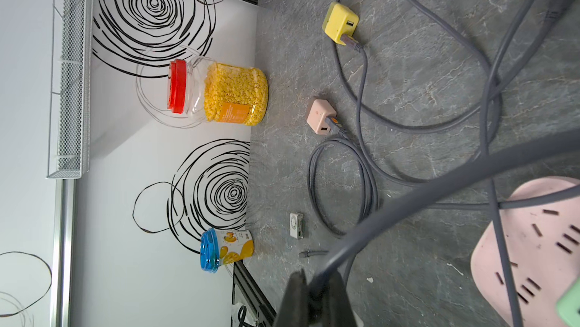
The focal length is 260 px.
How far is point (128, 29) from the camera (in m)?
0.61
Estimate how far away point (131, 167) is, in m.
0.63
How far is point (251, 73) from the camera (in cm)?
60.4
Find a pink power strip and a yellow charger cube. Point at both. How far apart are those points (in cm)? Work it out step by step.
Pink power strip: pixel (558, 236), depth ≈ 15.4 cm
Yellow charger cube: pixel (341, 20), depth ≈ 35.0 cm
Gap in the image plane ≈ 23.3 cm
Depth gap = 35.0 - 15.4 = 19.6 cm
Total distance = √(gap in the image plane² + depth gap²) = √(23.3² + 19.6²) = 30.4 cm
